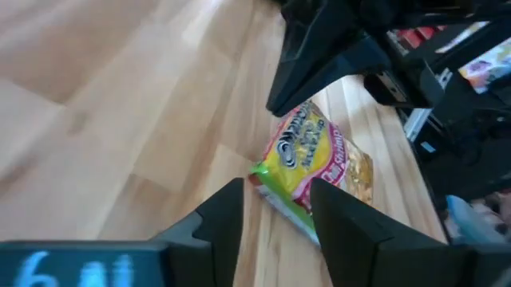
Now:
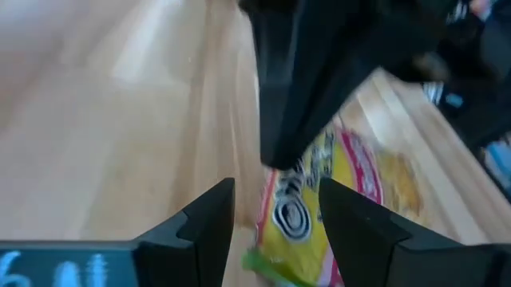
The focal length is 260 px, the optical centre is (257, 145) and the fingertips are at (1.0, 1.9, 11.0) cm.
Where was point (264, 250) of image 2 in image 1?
[265, 163]
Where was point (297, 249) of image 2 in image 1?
[286, 172]
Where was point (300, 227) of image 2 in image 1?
[290, 161]
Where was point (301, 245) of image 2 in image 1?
[289, 170]
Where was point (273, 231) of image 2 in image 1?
[275, 153]
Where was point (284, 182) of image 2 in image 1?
[285, 134]
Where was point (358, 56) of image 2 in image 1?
[344, 57]
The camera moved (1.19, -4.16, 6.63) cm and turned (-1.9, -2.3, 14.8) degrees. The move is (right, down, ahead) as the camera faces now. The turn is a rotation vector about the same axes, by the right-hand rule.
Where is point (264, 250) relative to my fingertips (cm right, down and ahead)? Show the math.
Match in image 1: (265, 163)
Lens distortion: small
With the camera's turn undone = (265, 163) rotated by (1.9, 2.3, -14.8) degrees = (279, 150)
Shift in y = 150 - 250 = -100 px
Pixels from centre = 150 - 145 = 5 px
Depth = (focal length * move down - pixels from centre * move ahead) / shift = (260 * (-4.16) - 5 * 6.63) / (-100) = (-1081.6 - 33.15) / (-100) = -1114.75 / (-100) = 11.1 cm
Right of the camera = (x - centre x) * depth / focal length = (264 - 257) * 11.1 / 260 = 0.3 cm
Down from the camera = (y - centre y) * depth / focal length = (250 - 145) * 11.1 / 260 = 4.5 cm
Offset = (right, down, depth) - fingertips = (0.3, 4.5, 11.1) - (1.0, 1.9, 11.0) = (-0.7, 2.6, 0.1) cm
If I closed now, would that point be between the fingertips? no
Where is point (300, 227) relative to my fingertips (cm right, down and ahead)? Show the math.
Match in image 1: (290, 161)
Lens distortion: small
With the camera's turn undone = (290, 161) rotated by (1.9, 2.3, -14.8) degrees = (302, 142)
Shift in y = 142 - 227 = -85 px
Pixels from centre = 142 - 145 = -3 px
Depth = (focal length * move down - pixels from centre * move ahead) / shift = (260 * (-4.16) - (-3) * 6.63) / (-85) = (-1081.6 - (-19.89)) / (-85) = -1061.71 / (-85) = 12.5 cm
Right of the camera = (x - centre x) * depth / focal length = (300 - 257) * 12.5 / 260 = 2.1 cm
Down from the camera = (y - centre y) * depth / focal length = (227 - 145) * 12.5 / 260 = 3.9 cm
Offset = (right, down, depth) - fingertips = (2.1, 3.9, 12.5) - (1.0, 1.9, 11.0) = (1.1, 2.0, 1.5) cm
If I closed now, would that point be between the fingertips? no
